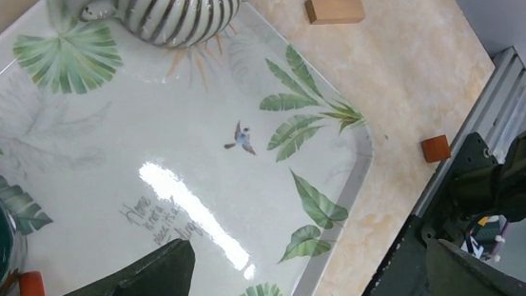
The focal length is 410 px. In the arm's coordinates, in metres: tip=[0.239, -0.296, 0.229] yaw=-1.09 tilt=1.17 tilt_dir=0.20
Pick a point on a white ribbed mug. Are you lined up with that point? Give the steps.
White ribbed mug: pixel (174, 4)
Where the gripper would land, going straight down: (163, 269)
Offset right in the image: about -0.024 m (measured parallel to the ground, though from here the point appears right of the landing spot)
Offset up in the image: about 0.179 m
Image right, in the arm's axes = (cos(yaw), sin(yaw)) = (cos(-1.09), sin(-1.09)) = (0.462, -0.887)
Image up, in the arm's axes = (-sin(yaw), cos(yaw)) = (0.887, 0.462)
Move = offset right * image right + offset up * image up = -0.024 * (0.462, -0.887) + 0.179 * (0.887, 0.462) = (0.148, 0.104) m
New position = tip + move = (0.239, -0.296) + (0.148, 0.104) = (0.387, -0.192) m
Distance to move = sqrt(0.148^2 + 0.104^2) = 0.181 m
Lined up (within 0.02 m)? 0.181 >= 0.02, so no
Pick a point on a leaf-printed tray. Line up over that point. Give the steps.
Leaf-printed tray: pixel (140, 145)
Where the gripper would land, going straight down: (163, 269)
Offset right in the image: about -0.026 m
Offset up in the image: about 0.096 m
Image right, in the arm's axes = (cos(yaw), sin(yaw)) = (cos(-1.09), sin(-1.09)) = (0.462, -0.887)
Image up, in the arm's axes = (-sin(yaw), cos(yaw)) = (0.887, 0.462)
Move = offset right * image right + offset up * image up = -0.026 * (0.462, -0.887) + 0.096 * (0.887, 0.462) = (0.073, 0.067) m
New position = tip + move = (0.239, -0.296) + (0.073, 0.067) = (0.312, -0.229) m
Distance to move = sqrt(0.073^2 + 0.067^2) = 0.099 m
Already lined up (within 0.02 m)? 0.099 >= 0.02, so no
